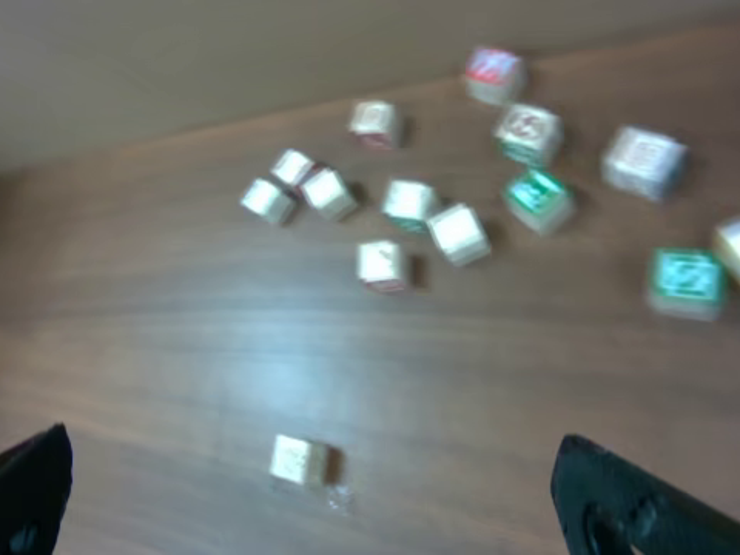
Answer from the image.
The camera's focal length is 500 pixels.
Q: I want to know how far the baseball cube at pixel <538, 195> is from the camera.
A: 35.7 centimeters
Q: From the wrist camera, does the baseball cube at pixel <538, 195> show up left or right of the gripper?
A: right
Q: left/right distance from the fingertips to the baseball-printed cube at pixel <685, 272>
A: right: 22.1 centimeters
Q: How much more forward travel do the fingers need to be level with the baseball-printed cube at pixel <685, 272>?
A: 20.0 centimeters
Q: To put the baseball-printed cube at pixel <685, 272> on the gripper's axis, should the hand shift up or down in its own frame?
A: down
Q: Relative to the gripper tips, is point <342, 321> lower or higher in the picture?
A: higher
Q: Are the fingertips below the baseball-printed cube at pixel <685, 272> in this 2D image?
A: yes
